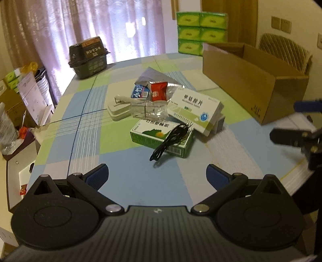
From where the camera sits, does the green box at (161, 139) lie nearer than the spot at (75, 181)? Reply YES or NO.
NO.
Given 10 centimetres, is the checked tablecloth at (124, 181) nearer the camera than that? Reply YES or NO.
NO.
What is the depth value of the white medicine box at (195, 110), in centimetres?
29.5 centimetres.
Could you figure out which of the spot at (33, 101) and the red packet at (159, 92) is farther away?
The spot at (33, 101).
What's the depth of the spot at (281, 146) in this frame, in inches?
10.2 inches.
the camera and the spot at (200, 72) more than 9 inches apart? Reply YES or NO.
YES.
